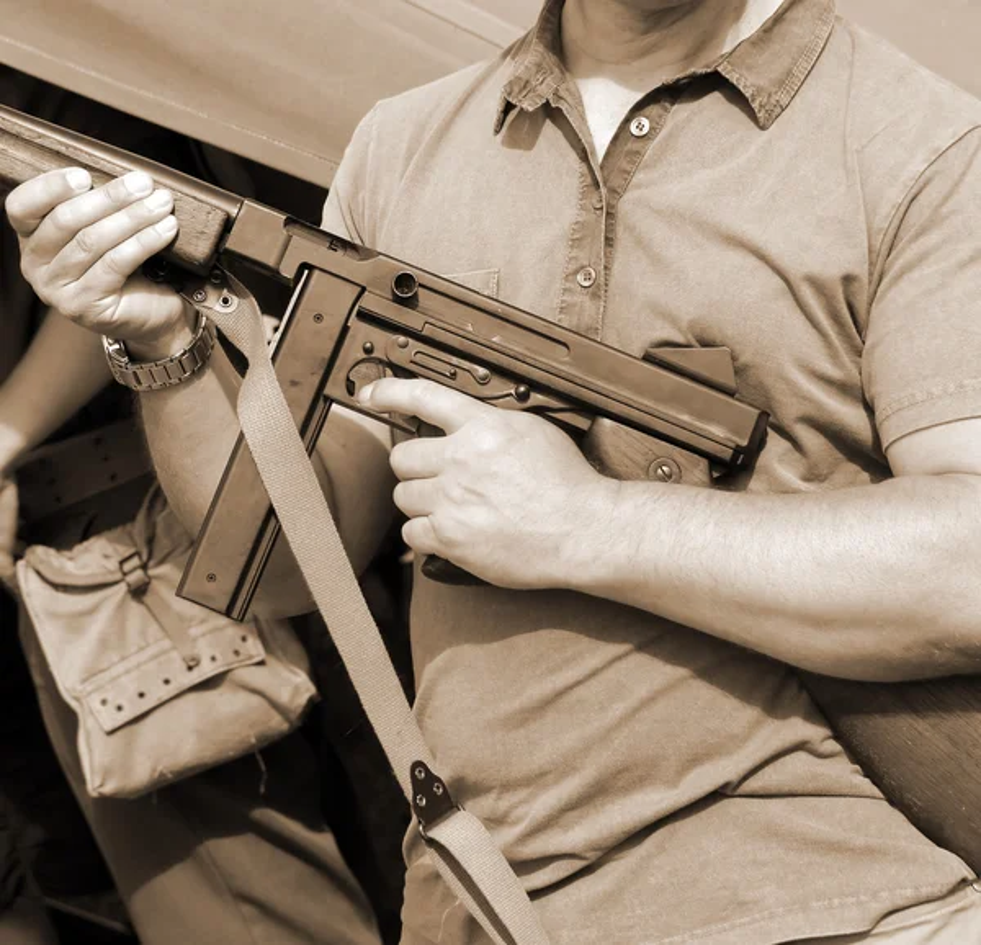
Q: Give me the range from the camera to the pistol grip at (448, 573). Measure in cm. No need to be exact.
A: Somewhere near 86 centimetres.
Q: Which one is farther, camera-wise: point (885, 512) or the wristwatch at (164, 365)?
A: That's the wristwatch at (164, 365).
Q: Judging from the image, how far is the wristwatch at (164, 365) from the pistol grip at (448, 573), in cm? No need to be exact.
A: It's about 20 centimetres.
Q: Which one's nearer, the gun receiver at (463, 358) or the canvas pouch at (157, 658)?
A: The gun receiver sits closer.
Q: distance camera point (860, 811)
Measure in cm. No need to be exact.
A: I'd say 81 centimetres.
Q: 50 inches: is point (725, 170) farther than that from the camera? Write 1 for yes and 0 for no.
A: 0
